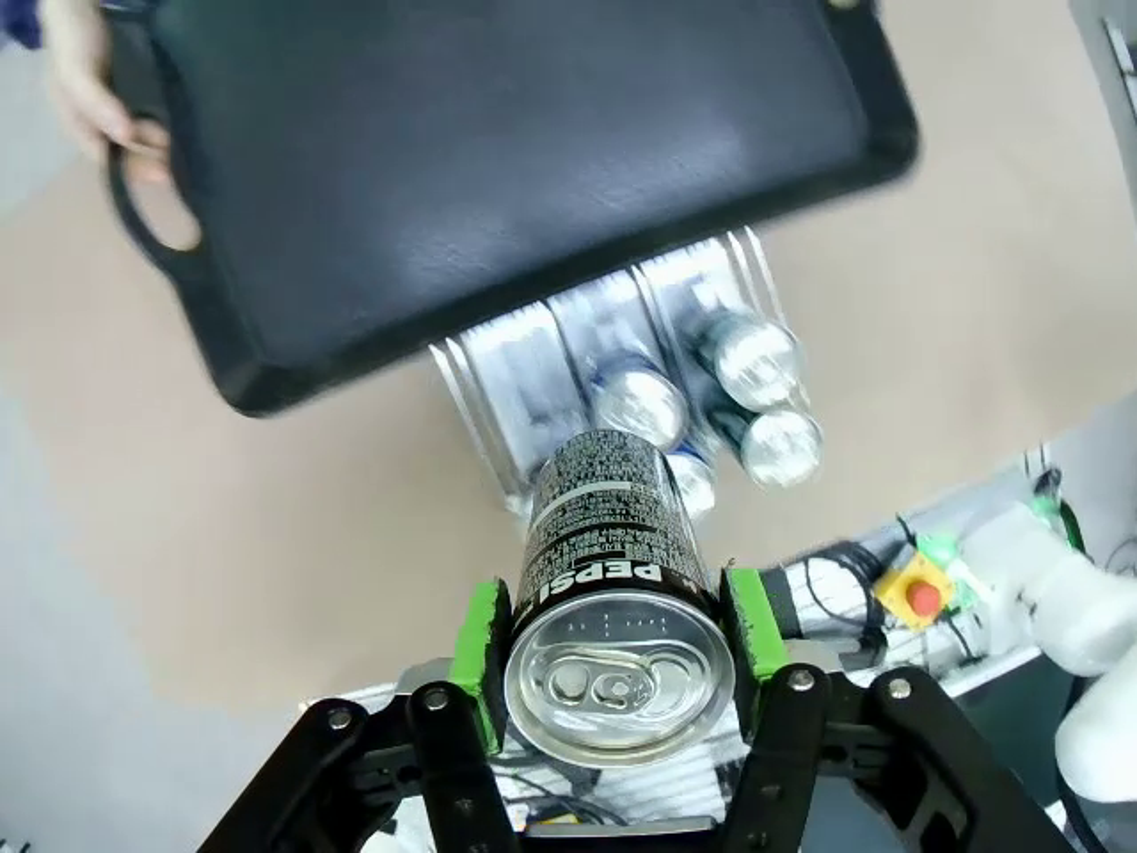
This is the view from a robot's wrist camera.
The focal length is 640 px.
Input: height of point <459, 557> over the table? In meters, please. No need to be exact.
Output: Its height is 0.00 metres.
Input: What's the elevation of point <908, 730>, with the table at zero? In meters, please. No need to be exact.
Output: Its height is 0.43 metres.
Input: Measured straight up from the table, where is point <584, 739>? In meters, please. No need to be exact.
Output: It's 0.39 metres up.
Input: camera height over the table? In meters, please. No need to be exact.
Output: It's 0.50 metres up.
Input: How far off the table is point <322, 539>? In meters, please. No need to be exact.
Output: It's 0.00 metres up.
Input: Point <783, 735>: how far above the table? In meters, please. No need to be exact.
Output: Its height is 0.42 metres.
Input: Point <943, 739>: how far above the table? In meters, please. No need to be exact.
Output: Its height is 0.43 metres.
